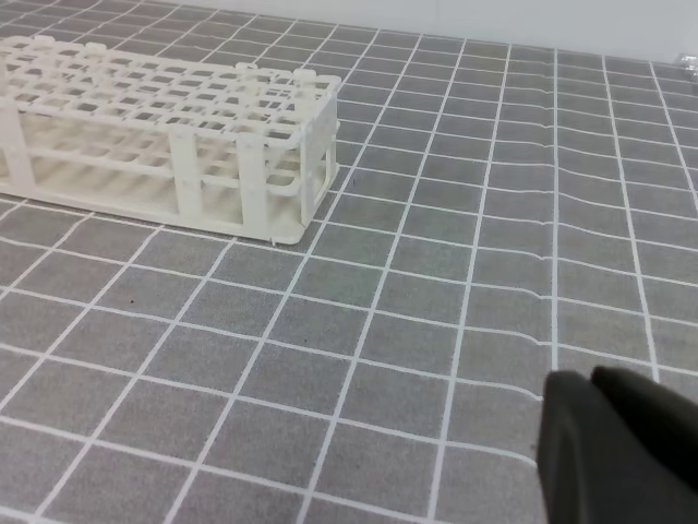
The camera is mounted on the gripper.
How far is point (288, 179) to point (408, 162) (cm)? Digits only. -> 12.9
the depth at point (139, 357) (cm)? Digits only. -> 31.5
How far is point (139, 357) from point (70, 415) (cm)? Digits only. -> 4.1
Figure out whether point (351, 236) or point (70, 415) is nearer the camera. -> point (70, 415)
